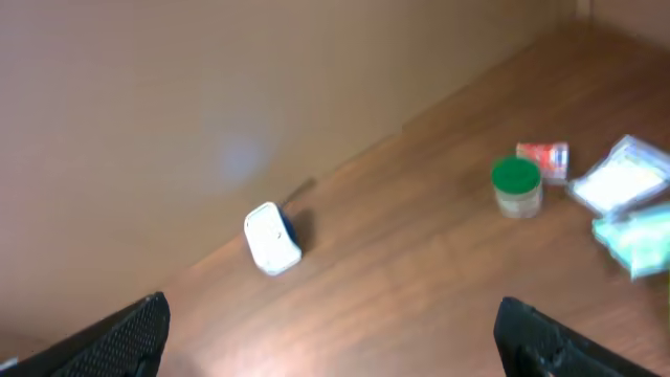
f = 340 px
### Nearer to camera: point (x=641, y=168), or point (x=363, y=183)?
Point (x=641, y=168), by the look of it.

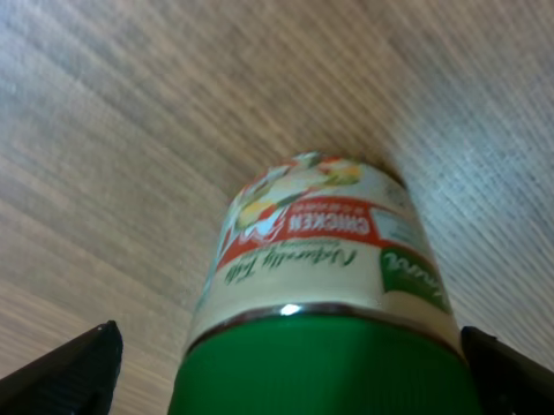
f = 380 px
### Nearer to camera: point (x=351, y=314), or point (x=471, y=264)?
Point (x=351, y=314), by the look of it.

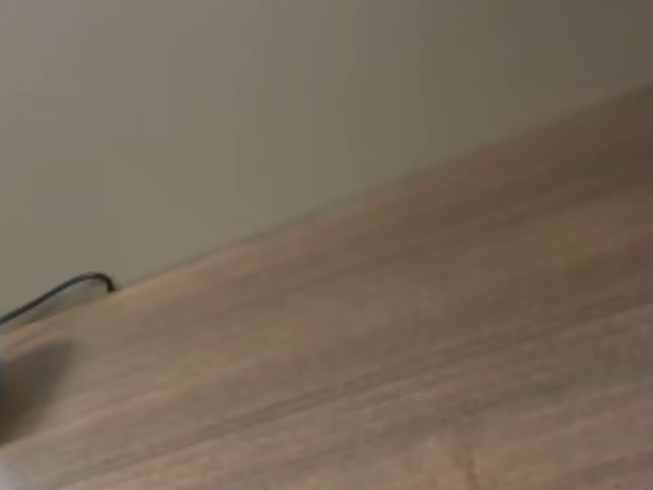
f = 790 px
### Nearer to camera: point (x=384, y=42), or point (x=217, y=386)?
Point (x=217, y=386), by the look of it.

